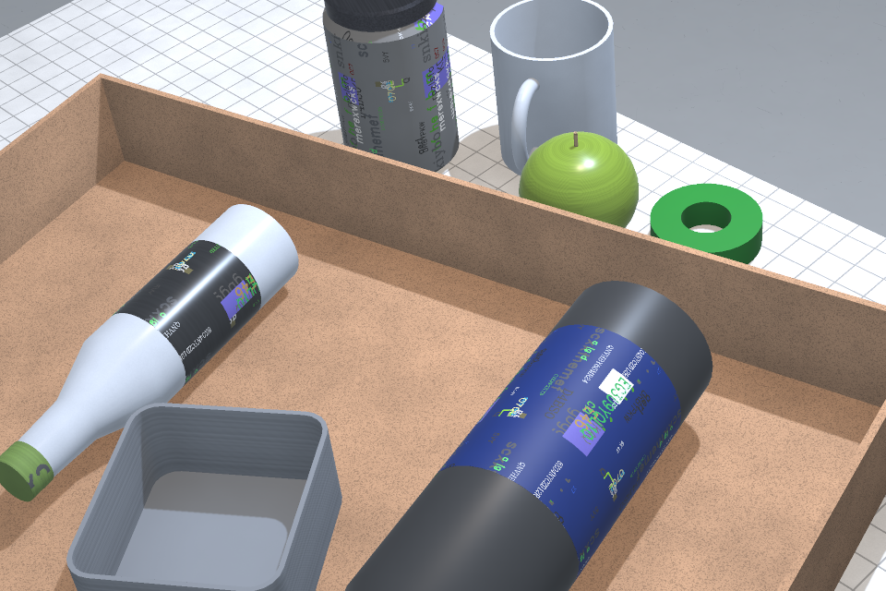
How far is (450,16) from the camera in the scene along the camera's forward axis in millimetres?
2894

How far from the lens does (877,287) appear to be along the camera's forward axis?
98.6cm

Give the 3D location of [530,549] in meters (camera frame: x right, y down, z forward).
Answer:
(0.041, 0.121, 0.758)

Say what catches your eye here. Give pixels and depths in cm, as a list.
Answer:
- mug (552, 84): 104.6 cm
- bin (210, 503): 89.8 cm

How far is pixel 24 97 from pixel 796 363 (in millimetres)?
655

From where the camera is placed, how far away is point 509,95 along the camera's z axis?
1.069 meters

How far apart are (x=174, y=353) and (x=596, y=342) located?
0.257 meters

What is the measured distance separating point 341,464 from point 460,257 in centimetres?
17.9

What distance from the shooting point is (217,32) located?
1.296 m

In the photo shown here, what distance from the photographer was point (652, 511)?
865 mm

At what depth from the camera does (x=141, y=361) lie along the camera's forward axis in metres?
0.922

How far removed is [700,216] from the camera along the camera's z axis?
1044mm

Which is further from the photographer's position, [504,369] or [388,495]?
[504,369]

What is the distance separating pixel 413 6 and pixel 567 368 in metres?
0.314

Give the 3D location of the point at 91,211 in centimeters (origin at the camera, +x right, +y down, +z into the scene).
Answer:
(-24.7, -5.9, 112.3)

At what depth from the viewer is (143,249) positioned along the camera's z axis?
3.557 feet

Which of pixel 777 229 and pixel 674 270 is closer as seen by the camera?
pixel 674 270

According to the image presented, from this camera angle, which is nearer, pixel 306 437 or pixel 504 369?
pixel 306 437
